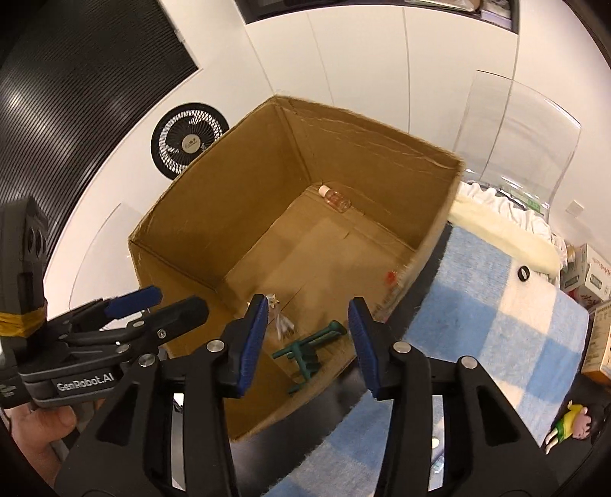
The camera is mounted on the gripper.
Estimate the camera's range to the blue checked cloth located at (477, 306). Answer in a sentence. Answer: It's about 0.278 m away.
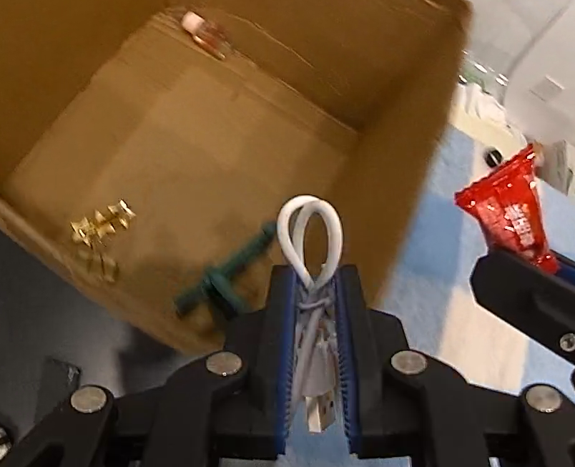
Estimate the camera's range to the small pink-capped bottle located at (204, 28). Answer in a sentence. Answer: It's about 0.409 m away.
